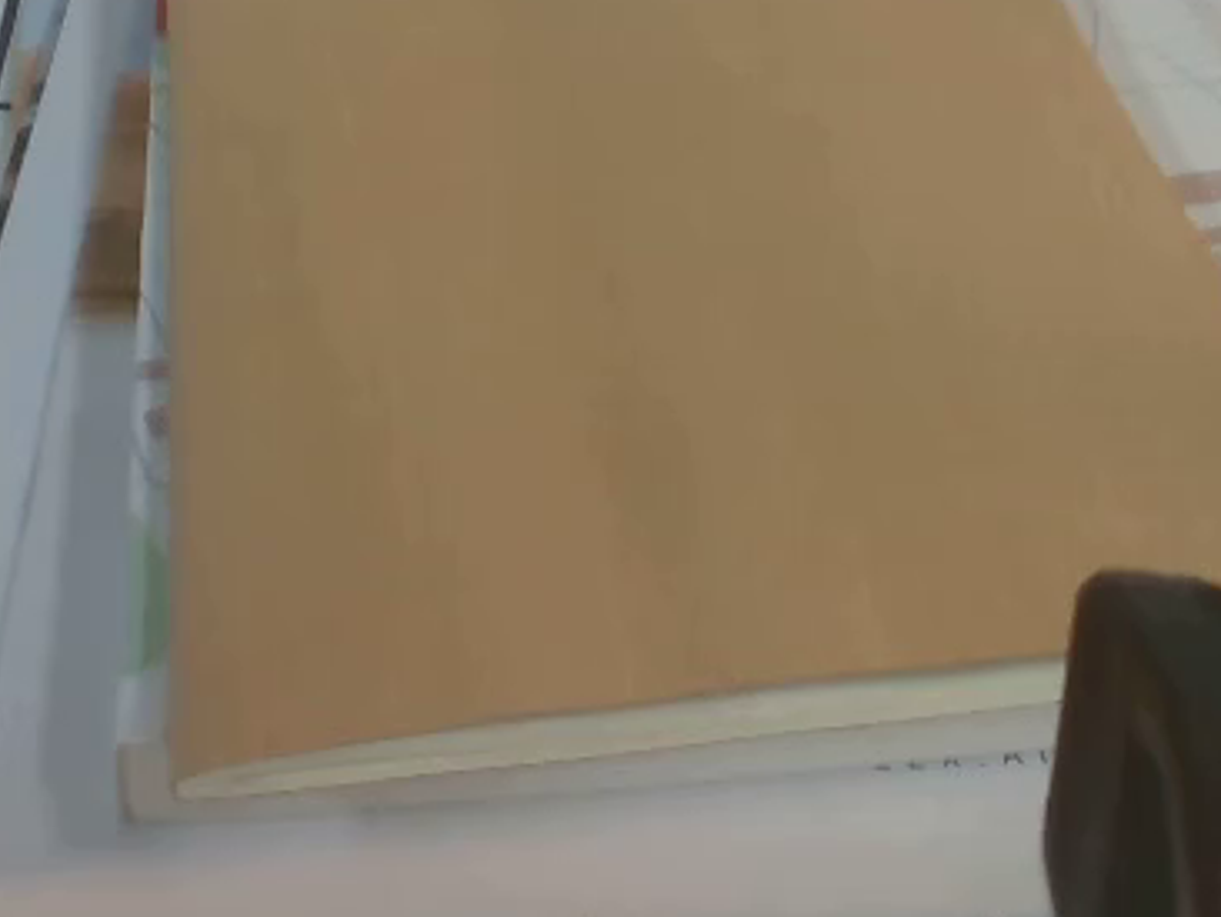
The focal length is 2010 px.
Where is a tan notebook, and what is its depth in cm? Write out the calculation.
Pixel: (702, 238)
Endpoints: (171, 279), (1207, 241)
Span in pixels = sqrt((1207 - 171)^2 + (279 - 241)^2) = 1037 px
True span ≈ 14.2 cm
Depth = focal length * true span / span in pixels = 2010 * 14.2 / 1037 = 27.5 cm
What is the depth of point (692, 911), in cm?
23.9
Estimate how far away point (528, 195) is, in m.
0.290
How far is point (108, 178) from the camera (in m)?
0.336
